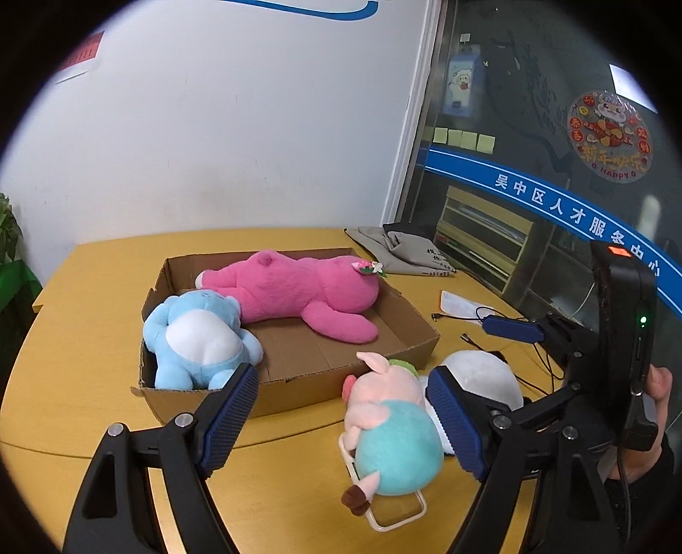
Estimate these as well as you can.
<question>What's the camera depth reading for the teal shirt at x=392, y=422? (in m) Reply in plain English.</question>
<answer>I'd estimate 0.230 m.</answer>
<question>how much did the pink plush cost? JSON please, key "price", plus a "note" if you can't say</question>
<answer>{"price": null, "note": "can't tell the price from a photo"}</answer>
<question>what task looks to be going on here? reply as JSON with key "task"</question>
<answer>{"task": "sorting plush toys into a cardboard box with grippers"}</answer>
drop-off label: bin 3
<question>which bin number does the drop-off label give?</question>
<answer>The label gives bin 3.</answer>
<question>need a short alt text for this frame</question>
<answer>Grippers and soft toys on a yellow table</answer>
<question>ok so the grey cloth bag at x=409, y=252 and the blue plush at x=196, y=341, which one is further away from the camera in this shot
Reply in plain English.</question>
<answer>The grey cloth bag, it's more distant.</answer>
